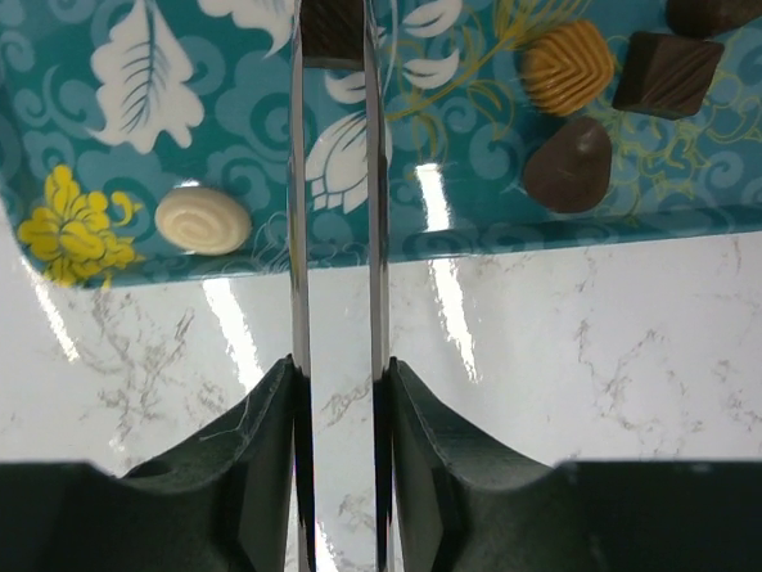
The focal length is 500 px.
Operator: Scanning upward from the bottom edge of the image, which of the cream-white chocolate @ <202, 220> or the dark brown chocolate @ <333, 30> do you hit last?
Robot: the dark brown chocolate
Operator: For someone standing across from the camera and looking straight back at it, is the cream-white chocolate @ <202, 220> to the right or left of the dark brown chocolate @ <333, 30>?
Robot: right
Operator: If the dark brown chocolate @ <333, 30> is dragged toward the cream-white chocolate @ <202, 220>, which side of the dark brown chocolate @ <333, 30> trails, left or right?
Robot: right
